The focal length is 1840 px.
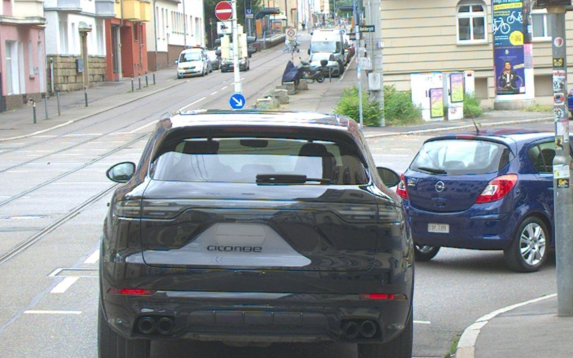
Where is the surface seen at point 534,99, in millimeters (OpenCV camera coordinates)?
(8564, -2729, 63700)

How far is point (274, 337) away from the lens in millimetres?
10655

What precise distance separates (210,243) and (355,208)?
0.88 meters

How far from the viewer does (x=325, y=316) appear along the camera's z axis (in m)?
10.6

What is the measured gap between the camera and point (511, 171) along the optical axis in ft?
63.2

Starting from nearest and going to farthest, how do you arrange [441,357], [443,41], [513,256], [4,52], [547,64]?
[441,357] < [513,256] < [547,64] < [443,41] < [4,52]

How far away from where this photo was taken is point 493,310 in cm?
1613

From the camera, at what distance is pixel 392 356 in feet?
35.5

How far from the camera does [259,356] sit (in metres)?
11.1

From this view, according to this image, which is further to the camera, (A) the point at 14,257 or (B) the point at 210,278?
(A) the point at 14,257

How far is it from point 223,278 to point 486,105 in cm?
4878

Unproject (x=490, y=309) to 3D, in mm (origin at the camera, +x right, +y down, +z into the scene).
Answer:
(1784, 1141, 16142)

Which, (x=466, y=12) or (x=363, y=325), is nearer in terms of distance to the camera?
(x=363, y=325)

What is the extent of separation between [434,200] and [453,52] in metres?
49.2

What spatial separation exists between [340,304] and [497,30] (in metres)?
58.7

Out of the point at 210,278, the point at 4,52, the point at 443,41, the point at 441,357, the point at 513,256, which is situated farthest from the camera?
the point at 4,52

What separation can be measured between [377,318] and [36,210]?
676 inches

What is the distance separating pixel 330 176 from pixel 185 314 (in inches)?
45.6

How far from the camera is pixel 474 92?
58066 mm

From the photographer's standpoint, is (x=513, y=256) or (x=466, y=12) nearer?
(x=513, y=256)

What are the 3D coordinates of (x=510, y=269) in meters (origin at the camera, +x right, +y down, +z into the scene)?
(2.40, 0.96, 19.69)

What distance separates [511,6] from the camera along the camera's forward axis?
2511 inches

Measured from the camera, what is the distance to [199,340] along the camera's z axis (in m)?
10.7
